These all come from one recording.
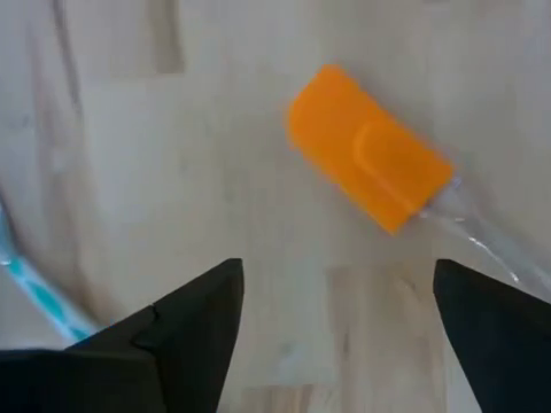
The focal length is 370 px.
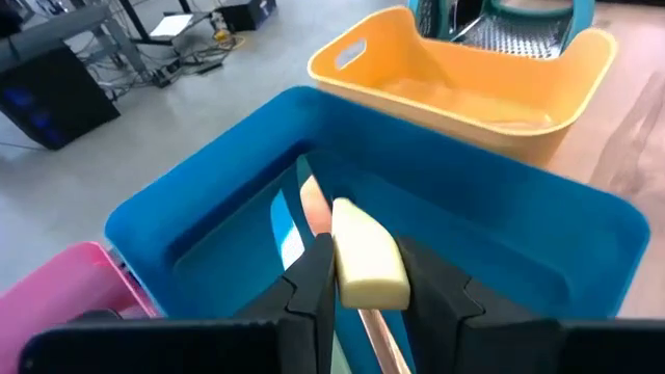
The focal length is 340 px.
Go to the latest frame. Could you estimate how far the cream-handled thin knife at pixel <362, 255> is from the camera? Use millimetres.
90 mm.
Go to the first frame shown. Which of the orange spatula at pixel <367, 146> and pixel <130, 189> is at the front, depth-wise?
The orange spatula at pixel <367, 146>.
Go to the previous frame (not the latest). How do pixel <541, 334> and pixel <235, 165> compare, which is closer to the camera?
Pixel <541, 334>.
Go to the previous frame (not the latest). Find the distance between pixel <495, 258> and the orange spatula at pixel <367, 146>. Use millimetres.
65 mm.
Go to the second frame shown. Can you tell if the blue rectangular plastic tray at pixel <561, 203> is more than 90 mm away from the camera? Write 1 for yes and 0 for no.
1
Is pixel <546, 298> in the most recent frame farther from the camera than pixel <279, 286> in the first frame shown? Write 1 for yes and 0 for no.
1
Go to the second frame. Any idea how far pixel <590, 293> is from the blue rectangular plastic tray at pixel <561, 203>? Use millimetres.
51 mm.
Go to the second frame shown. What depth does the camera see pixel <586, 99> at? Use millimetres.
194 mm.
